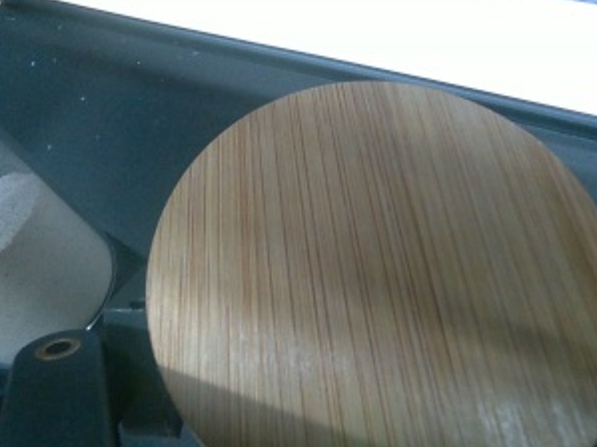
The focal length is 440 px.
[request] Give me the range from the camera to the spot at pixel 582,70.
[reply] roughly 19.5 centimetres
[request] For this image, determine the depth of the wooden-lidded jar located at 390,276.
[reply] roughly 6.7 centimetres
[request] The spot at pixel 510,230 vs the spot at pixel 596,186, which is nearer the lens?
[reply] the spot at pixel 510,230
